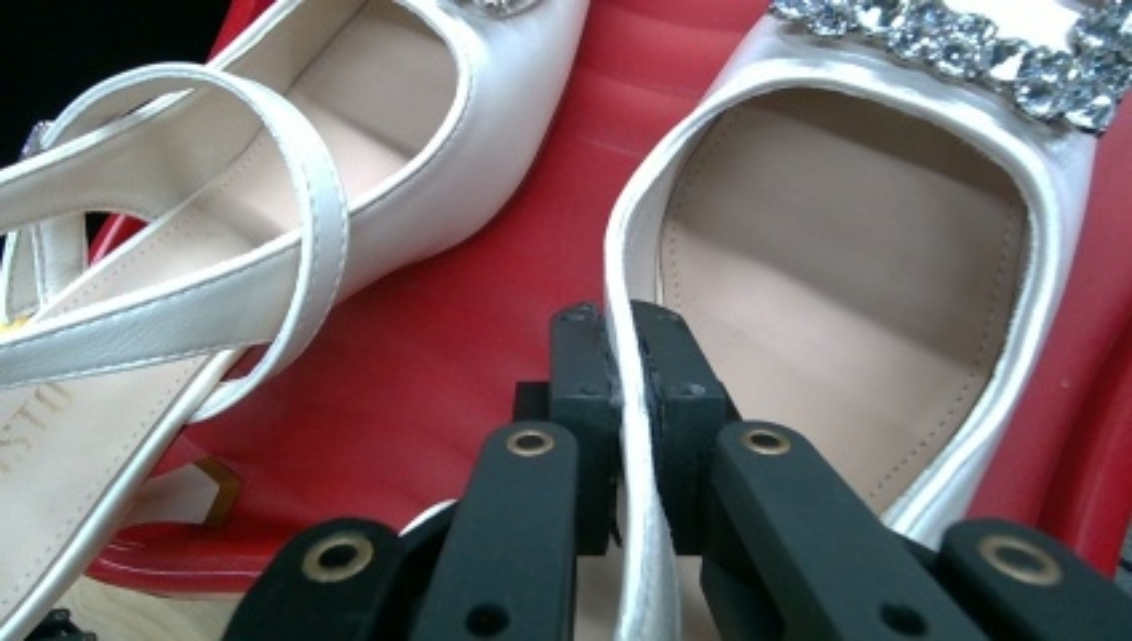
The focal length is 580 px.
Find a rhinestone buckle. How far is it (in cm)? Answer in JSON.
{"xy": [1066, 86], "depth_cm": 8.8}
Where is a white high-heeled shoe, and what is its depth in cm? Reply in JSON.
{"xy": [401, 94], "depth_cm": 15.6}
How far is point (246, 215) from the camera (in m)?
0.148
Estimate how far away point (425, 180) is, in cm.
12.0
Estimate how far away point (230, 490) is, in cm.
16.7
